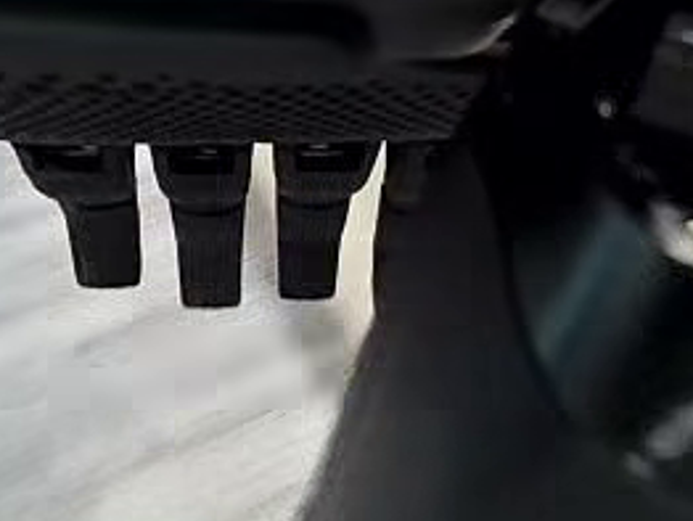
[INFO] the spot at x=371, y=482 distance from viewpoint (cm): 8.0
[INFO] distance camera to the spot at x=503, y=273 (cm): 6.5
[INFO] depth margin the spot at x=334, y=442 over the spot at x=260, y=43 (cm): 2.9
